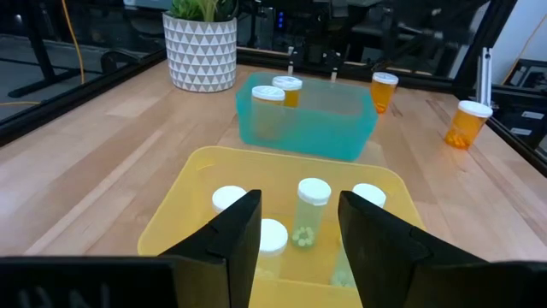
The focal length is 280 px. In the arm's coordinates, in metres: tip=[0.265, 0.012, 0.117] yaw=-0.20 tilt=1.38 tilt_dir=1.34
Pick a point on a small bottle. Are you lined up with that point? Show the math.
Small bottle: at (314, 188)
Where the gripper would land if lowered straight down: below the picture
Error right in the picture ≈ 0.029 m
Error up in the picture ≈ 0.097 m
Picture right, in the arm's axes = (cos(yaw), sin(yaw)) = (cos(-0.20), sin(-0.20)) = (0.980, -0.199)
Picture up, in the arm's axes = (-sin(yaw), cos(yaw)) = (0.199, 0.980)
Move = error right × picture right + error up × picture up = 0.029 × (0.980, -0.199) + 0.097 × (0.199, 0.980) = (0.048, 0.089) m
Target = tip + move = (0.265, 0.012) + (0.048, 0.089) = (0.313, 0.101) m
Length of the move = √(0.048² + 0.089²) = 0.101 m
Lined up (within 0.02 m)? 0.101 ≥ 0.02, so no
